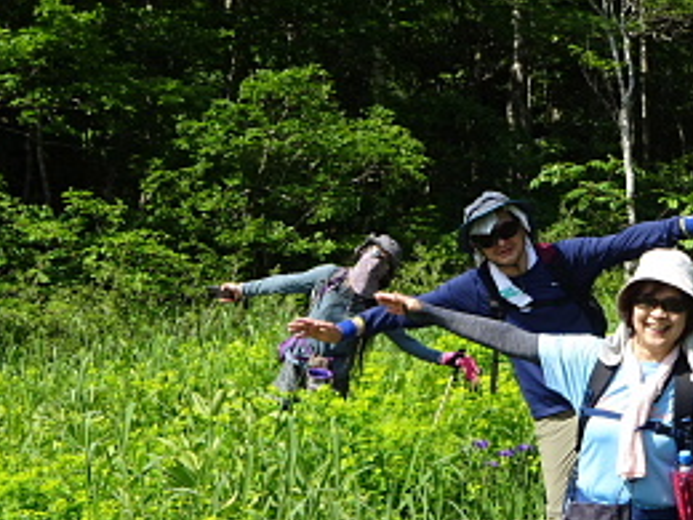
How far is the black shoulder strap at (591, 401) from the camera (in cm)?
297.5
